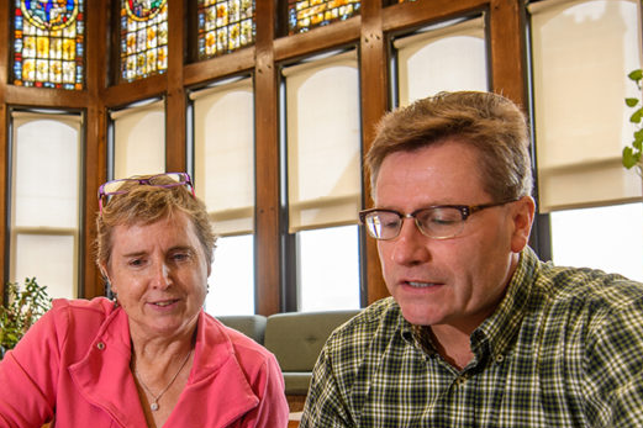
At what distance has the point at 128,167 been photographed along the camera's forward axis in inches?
258

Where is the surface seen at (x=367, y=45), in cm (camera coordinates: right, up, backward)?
(30, 121, -563)

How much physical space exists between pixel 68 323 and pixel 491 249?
0.85 meters

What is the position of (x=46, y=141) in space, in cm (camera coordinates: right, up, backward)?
(-249, 67, -654)

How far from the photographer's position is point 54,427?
1.39 m

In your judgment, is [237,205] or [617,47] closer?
[617,47]

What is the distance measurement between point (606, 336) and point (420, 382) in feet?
0.97

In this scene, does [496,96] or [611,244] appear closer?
[496,96]

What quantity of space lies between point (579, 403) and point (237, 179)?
17.0ft

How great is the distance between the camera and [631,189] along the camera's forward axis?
4.81 meters

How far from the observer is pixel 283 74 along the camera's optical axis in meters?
6.03

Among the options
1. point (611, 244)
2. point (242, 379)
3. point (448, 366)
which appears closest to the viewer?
point (448, 366)

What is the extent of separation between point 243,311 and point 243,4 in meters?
2.54

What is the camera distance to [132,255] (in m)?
1.50

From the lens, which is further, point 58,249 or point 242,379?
point 58,249

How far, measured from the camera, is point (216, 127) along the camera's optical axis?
20.6ft

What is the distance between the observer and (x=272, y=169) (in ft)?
19.3

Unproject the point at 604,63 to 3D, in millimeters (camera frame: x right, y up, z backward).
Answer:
(1701, 906, -5002)

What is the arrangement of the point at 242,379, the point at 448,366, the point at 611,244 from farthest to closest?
1. the point at 611,244
2. the point at 242,379
3. the point at 448,366

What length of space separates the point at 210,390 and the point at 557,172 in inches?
159

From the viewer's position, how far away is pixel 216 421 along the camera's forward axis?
1347mm

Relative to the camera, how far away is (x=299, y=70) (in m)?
6.00

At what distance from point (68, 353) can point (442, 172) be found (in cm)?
81
